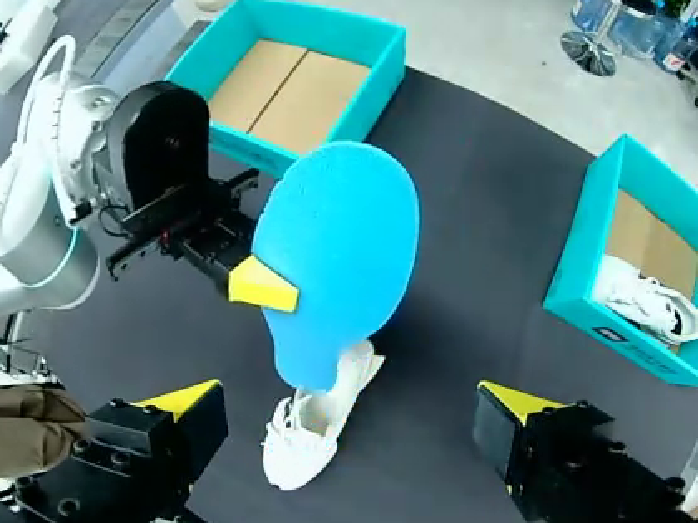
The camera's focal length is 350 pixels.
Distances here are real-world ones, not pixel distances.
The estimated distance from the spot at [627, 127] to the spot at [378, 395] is 74.7 in.
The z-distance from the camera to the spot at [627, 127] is 52.1 in.
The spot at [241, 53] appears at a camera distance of 25.8 in.
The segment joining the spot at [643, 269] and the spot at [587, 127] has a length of 50.1 in.
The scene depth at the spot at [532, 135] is 22.1 in.
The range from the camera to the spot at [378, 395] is 20.4 in.
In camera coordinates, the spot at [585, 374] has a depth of 18.9 in.
